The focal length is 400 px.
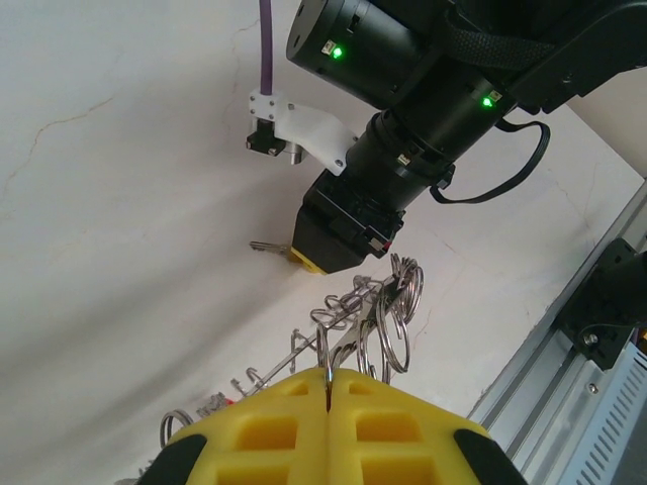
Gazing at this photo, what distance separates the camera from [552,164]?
56.0cm

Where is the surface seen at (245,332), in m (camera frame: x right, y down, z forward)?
(-0.061, 0.070, 0.308)

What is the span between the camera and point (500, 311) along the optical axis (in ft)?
1.32

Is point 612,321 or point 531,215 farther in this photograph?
point 531,215

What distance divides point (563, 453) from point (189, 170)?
1.379 feet

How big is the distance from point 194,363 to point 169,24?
369 mm

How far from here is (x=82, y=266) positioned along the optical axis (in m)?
0.29

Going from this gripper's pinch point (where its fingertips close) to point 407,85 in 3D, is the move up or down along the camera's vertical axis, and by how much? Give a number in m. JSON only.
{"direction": "up", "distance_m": 0.111}

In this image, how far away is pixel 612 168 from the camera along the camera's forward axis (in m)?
0.61

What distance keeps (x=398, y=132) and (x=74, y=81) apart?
318 mm

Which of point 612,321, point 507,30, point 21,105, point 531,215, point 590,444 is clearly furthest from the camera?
point 531,215

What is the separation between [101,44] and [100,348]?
0.30 metres

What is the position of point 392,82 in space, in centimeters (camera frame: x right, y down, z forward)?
(3.3, -7.7, 19.1)

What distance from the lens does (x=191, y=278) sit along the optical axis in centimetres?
31.3

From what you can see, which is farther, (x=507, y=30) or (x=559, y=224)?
(x=559, y=224)

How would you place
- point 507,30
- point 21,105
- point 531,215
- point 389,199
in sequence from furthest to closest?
point 531,215 > point 21,105 > point 389,199 > point 507,30

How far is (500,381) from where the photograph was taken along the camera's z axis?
1.195 ft

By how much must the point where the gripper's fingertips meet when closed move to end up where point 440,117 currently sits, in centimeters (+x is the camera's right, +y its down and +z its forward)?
(5.8, -9.8, 10.8)

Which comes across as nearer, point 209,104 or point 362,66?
point 362,66

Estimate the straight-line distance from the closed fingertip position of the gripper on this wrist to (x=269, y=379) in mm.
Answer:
219

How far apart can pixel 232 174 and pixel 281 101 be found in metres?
0.12

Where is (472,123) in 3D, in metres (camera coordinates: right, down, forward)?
(0.076, -0.060, 0.201)

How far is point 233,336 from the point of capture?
30.3cm

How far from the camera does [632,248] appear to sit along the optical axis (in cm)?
51.5

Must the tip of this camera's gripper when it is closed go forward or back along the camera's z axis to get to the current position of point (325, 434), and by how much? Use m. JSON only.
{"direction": "back", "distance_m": 0.030}

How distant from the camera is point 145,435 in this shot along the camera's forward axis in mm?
255

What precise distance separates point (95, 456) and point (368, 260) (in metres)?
0.26
